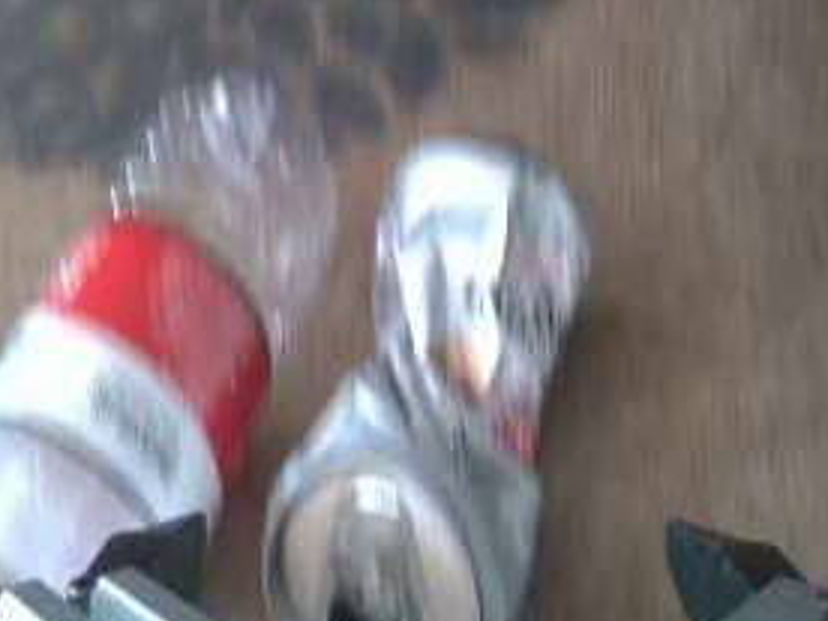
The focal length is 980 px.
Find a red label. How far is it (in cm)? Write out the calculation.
Location: (139, 277)
Edge pixels: (153, 365), (236, 282)
Size in the image = sqrt((236 - 153)^2 + (365 - 282)^2) = 117 px
Actual size: about 3.0 cm
Depth = focal length * actual size / size in the image = 980 * 3.0 / 117 = 25.1 cm
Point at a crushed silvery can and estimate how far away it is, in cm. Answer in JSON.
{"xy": [406, 508], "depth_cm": 21.6}
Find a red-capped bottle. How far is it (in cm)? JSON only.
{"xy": [106, 427], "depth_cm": 22.1}
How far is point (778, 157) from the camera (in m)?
0.33
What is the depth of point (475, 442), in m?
0.24
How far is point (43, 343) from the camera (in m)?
0.23
